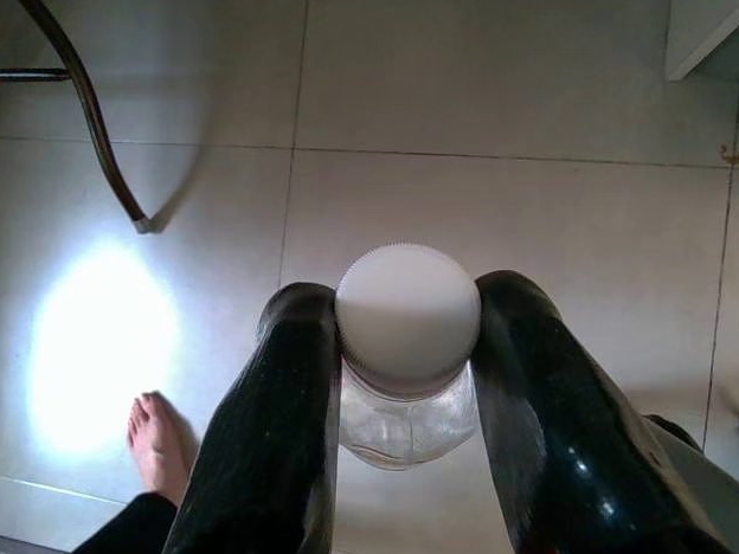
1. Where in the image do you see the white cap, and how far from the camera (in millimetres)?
(x=407, y=314), 84 mm
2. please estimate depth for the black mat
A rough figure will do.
not found
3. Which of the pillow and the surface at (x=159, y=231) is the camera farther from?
pillow not visible
